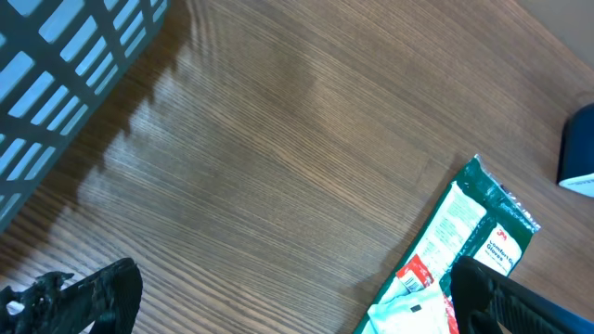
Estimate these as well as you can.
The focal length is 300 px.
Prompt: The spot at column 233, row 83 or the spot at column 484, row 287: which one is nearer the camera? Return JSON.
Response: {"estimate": "spot at column 484, row 287"}

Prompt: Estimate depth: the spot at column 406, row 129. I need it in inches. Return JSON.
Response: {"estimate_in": 13.8}

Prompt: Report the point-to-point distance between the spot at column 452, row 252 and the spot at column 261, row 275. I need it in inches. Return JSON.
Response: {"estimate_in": 8.4}

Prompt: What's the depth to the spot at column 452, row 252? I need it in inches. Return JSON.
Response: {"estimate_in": 13.2}

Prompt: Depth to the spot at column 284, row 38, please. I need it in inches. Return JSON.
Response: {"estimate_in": 12.4}

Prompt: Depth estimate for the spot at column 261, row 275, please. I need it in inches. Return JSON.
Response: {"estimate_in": 11.3}

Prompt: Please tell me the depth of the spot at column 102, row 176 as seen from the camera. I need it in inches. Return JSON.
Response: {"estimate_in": 10.1}

